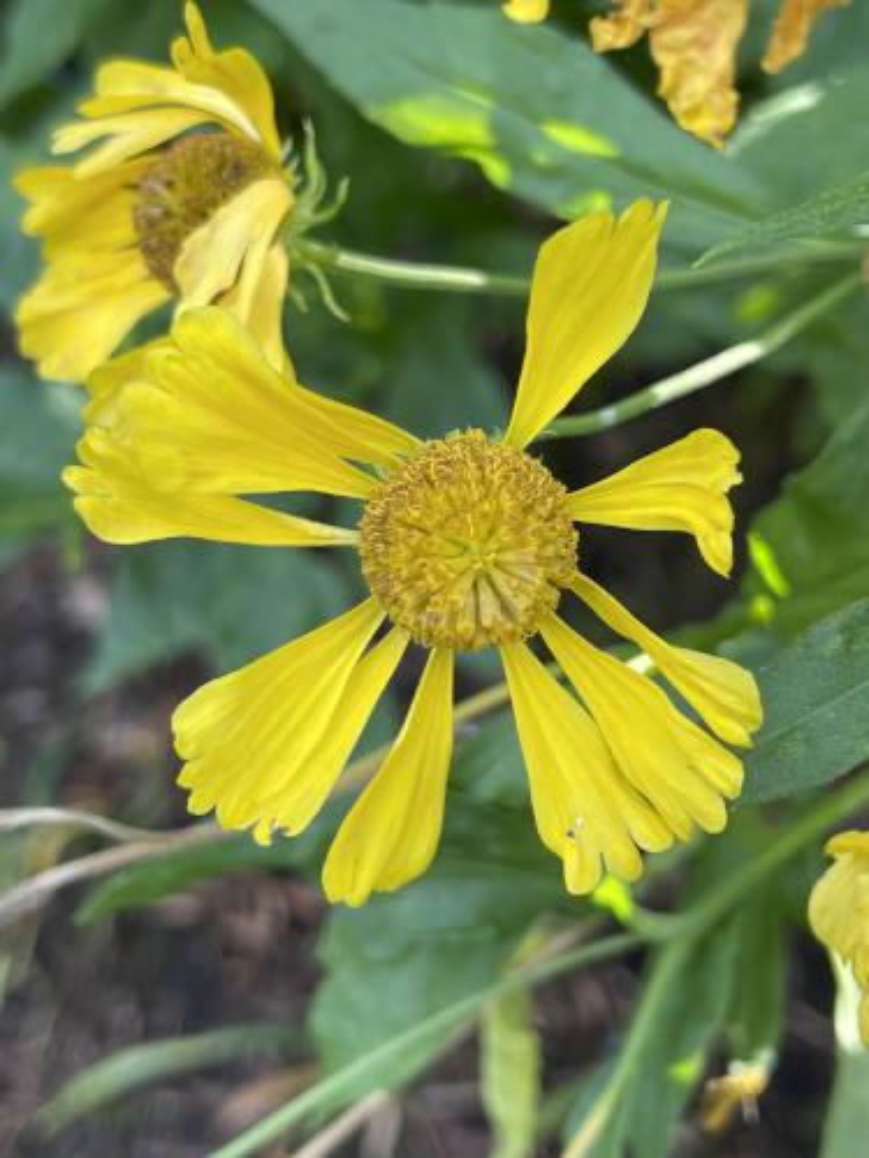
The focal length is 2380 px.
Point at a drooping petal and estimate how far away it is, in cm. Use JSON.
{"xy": [235, 420], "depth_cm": 15.5}
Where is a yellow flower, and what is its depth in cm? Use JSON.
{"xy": [434, 584], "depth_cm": 16.0}
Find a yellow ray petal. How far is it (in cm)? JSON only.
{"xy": [179, 510], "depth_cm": 15.6}
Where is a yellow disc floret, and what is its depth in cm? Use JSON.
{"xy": [469, 543], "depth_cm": 16.0}
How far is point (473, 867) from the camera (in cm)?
19.3
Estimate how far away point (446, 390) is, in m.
0.240
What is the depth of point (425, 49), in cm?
18.9
